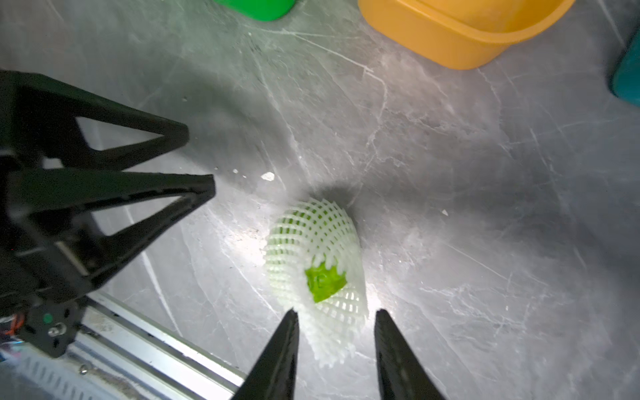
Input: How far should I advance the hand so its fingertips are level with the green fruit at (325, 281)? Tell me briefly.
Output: Still 6 centimeters.
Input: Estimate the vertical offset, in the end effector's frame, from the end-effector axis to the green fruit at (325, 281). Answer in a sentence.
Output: Move 4 centimeters down.
